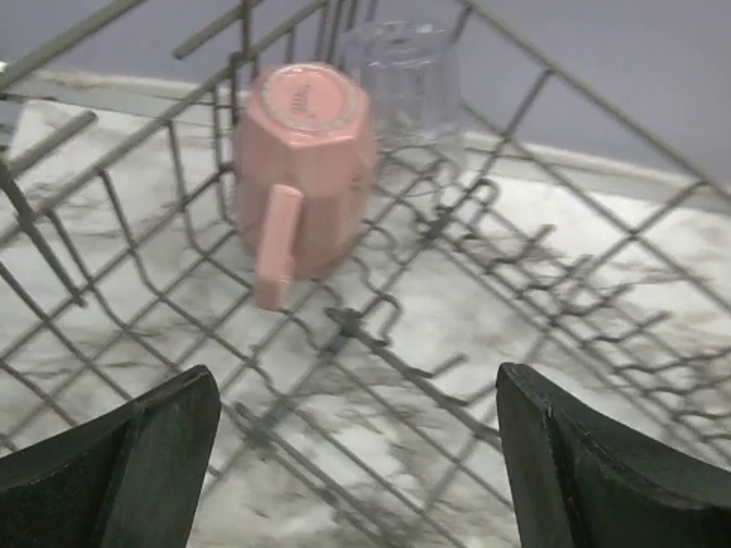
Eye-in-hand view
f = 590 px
- Should the jaws be shifted right to match up with the pink mug? Return JSON.
- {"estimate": false}
- Project the fingertip-to-pink mug vector onto the approach axis: how long is it? Measure in inches. A rough figure will do. Return JSON.
- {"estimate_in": 6}
- From the wrist camera view, is the dish rack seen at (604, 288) on the gripper's left side? Return JSON.
- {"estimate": false}
- would 20 in of forward travel leave the gripper short of the dish rack
Return JSON.
- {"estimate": false}
